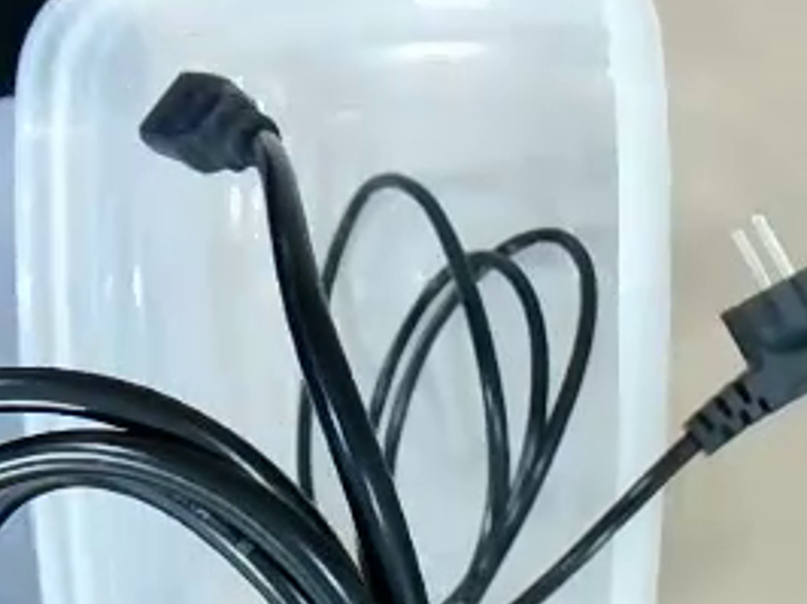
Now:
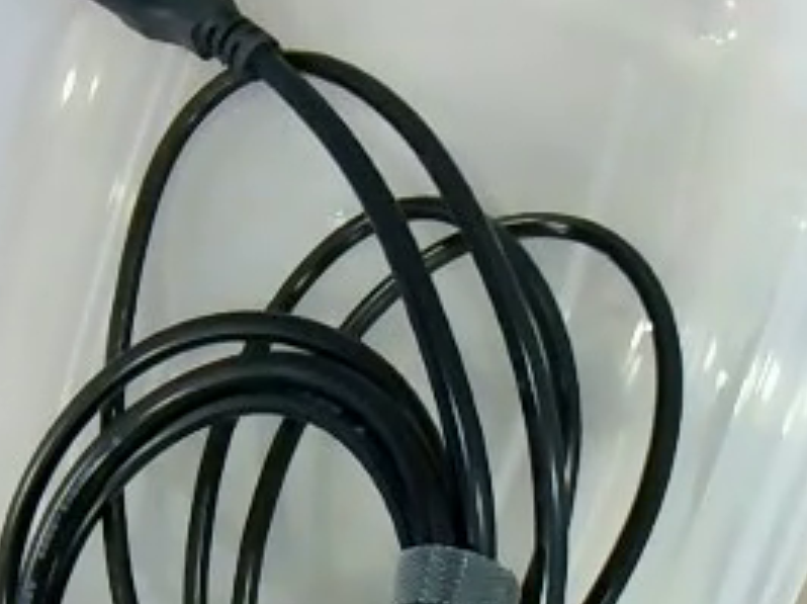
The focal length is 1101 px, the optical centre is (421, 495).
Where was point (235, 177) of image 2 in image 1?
[350, 268]
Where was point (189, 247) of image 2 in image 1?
[337, 320]
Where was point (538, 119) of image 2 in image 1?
[519, 169]
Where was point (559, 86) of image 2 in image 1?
[524, 143]
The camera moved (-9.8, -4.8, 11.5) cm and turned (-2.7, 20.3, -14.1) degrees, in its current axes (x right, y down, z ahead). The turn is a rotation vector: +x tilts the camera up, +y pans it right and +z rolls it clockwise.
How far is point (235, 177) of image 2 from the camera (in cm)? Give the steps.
In image 1: (350, 268)
Lens distortion: too large to triangulate
Depth by eye ≈ 26.8 cm
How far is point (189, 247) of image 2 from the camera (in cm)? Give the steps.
In image 1: (337, 320)
Lens distortion: too large to triangulate
Depth by eye ≈ 27.3 cm
